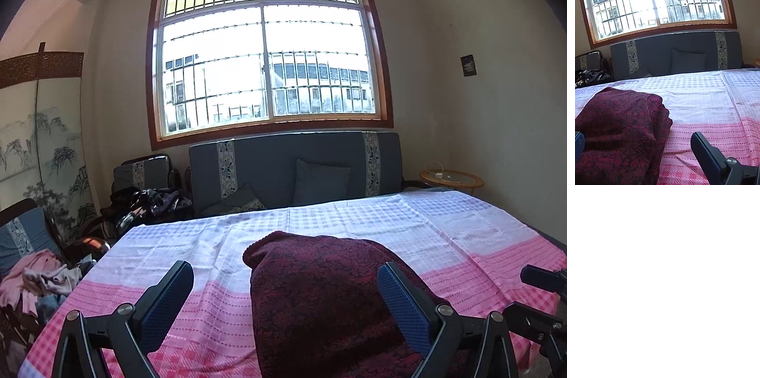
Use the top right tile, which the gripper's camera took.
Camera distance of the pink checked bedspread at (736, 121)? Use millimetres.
Roughly 314 millimetres.
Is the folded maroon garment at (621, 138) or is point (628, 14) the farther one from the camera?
Point (628, 14) is further.
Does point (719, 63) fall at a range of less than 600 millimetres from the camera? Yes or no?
no
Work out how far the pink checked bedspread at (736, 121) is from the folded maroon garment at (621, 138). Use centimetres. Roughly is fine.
About 28 centimetres apart.
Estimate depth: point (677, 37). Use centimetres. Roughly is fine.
I'd say 132 centimetres.
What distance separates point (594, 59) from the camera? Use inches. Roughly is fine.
59 inches.
